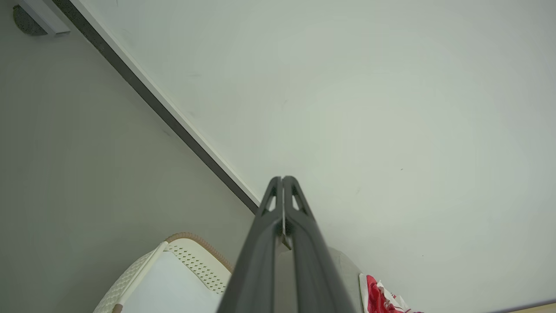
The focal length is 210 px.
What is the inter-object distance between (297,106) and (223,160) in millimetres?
336

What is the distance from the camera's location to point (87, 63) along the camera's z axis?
22.01 inches

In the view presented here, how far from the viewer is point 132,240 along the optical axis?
480 mm

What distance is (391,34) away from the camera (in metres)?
0.52

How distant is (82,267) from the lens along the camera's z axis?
0.38m

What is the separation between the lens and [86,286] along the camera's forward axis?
1.237 ft

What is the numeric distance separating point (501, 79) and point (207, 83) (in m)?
0.83

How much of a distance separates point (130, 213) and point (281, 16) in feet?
2.00

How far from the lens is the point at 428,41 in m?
0.52

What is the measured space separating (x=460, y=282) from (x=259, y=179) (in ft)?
3.99

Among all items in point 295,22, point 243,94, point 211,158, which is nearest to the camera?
point 295,22

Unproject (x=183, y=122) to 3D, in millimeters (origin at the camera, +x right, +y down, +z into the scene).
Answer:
(-313, -141, 702)

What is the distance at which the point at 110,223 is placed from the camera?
45.7cm

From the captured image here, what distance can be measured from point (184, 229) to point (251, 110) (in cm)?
41.0

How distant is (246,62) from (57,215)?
548mm

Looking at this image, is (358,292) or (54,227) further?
(358,292)

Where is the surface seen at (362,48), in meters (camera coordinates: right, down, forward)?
(0.221, -0.304, 0.543)

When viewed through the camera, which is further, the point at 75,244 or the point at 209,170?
the point at 209,170

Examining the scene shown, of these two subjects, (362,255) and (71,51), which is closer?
(71,51)

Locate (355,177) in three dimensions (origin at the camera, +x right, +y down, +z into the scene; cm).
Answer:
(28.7, 4.4, 77.2)

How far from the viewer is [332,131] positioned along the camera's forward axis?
0.68 meters

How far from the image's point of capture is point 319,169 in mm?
767

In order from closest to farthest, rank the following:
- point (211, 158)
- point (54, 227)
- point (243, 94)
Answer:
point (54, 227)
point (243, 94)
point (211, 158)
